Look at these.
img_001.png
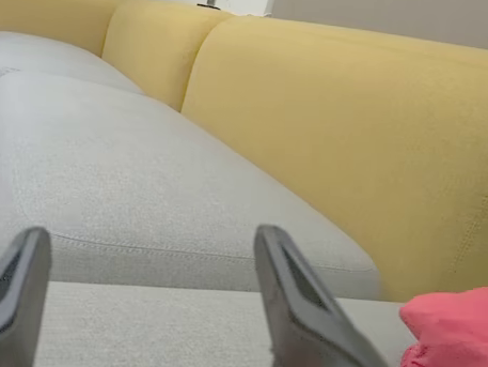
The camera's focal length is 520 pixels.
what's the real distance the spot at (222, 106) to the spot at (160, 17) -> roughly 68.4 cm
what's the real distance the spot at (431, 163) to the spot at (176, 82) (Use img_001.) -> roughly 105.4 cm
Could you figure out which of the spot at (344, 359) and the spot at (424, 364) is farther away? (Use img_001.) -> the spot at (424, 364)
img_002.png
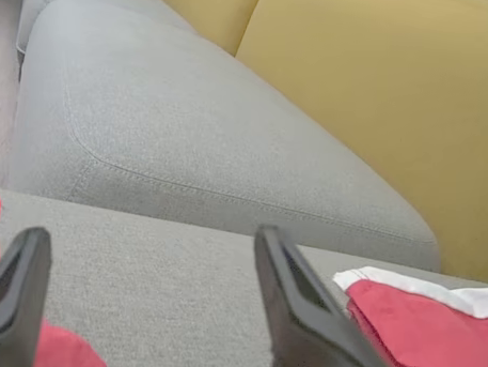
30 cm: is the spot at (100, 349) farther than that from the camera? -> no
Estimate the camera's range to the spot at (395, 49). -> roughly 104.0 cm
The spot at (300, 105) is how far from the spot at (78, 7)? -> roughly 57.3 cm
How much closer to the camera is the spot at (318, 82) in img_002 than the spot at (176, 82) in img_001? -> 50.2 cm
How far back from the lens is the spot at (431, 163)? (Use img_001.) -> roughly 84.4 cm
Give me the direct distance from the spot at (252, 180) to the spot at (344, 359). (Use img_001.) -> roughly 91.8 cm
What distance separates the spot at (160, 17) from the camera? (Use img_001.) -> roughly 194.5 cm
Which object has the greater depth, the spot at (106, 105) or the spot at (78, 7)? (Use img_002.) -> the spot at (78, 7)
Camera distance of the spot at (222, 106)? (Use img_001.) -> roughly 145.5 cm
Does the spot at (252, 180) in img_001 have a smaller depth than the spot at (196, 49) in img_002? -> yes
